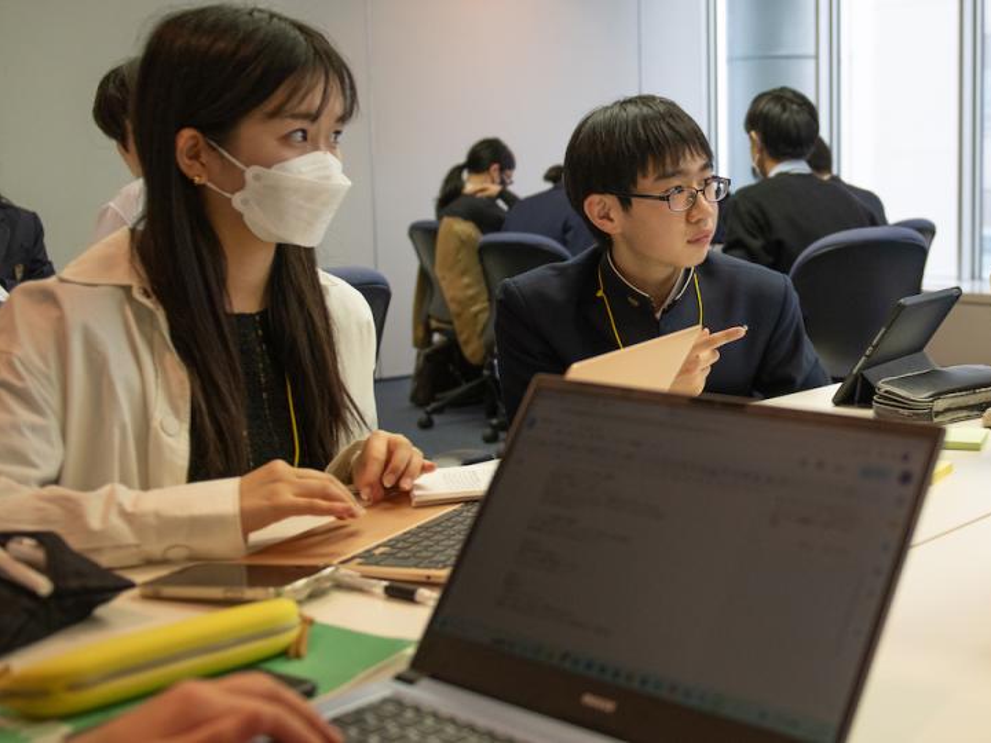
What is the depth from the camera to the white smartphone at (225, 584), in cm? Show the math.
Opposite edges: (139, 586), (331, 585)
True size across the line of sight: about 20.5 cm
Size in the image = sqrt((331 - 139)^2 + (586 - 585)^2) = 192 px
Focal length: about 1250 px
Depth = focal length * true size / size in the image = 1250 * 20.5 / 192 = 133.5 cm
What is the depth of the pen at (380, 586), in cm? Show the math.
Opposite edges: (335, 576), (436, 599)
True size across the line of sight: about 11.1 cm
Size in the image = sqrt((436 - 335)^2 + (599 - 576)^2) = 104 px
Depth = focal length * true size / size in the image = 1250 * 11.1 / 104 = 133.4 cm
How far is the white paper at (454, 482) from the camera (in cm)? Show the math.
Opposite edges: (411, 489), (491, 478)
True size across the line of sight: about 11.3 cm
Size in the image = sqrt((491 - 411)^2 + (489 - 478)^2) = 81 px
Depth = focal length * true size / size in the image = 1250 * 11.3 / 81 = 174.4 cm
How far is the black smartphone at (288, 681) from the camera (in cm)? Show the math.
Opposite edges: (267, 670), (312, 698)
True size across the line of sight: about 4.4 cm
Size in the image = sqrt((312 - 267)^2 + (698 - 670)^2) = 53 px
Depth = focal length * true size / size in the image = 1250 * 4.4 / 53 = 103.8 cm
